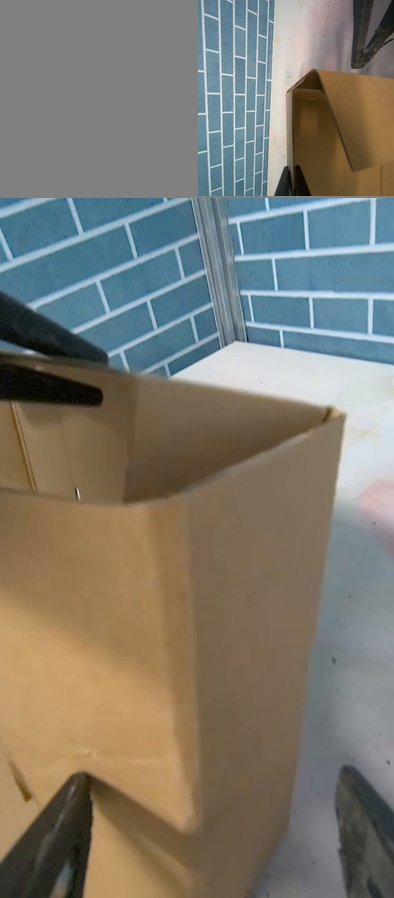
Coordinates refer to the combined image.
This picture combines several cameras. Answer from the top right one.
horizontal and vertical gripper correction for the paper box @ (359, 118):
4.3 centimetres to the right, 5.1 centimetres up
